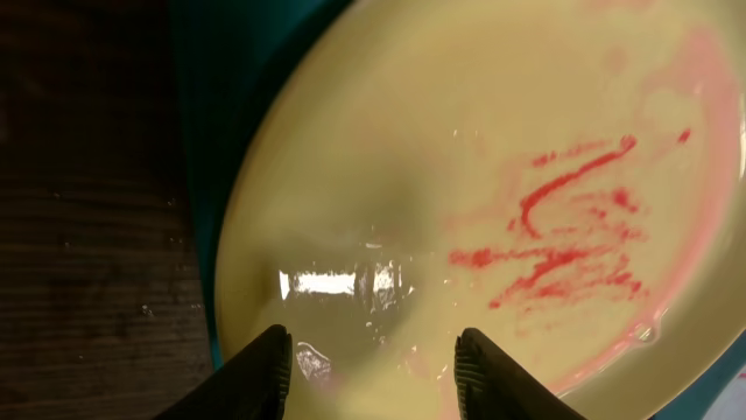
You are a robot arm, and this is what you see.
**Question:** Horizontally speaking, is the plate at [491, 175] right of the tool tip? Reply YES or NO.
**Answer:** YES

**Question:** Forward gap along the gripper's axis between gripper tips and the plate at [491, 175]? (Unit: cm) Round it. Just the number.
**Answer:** 3

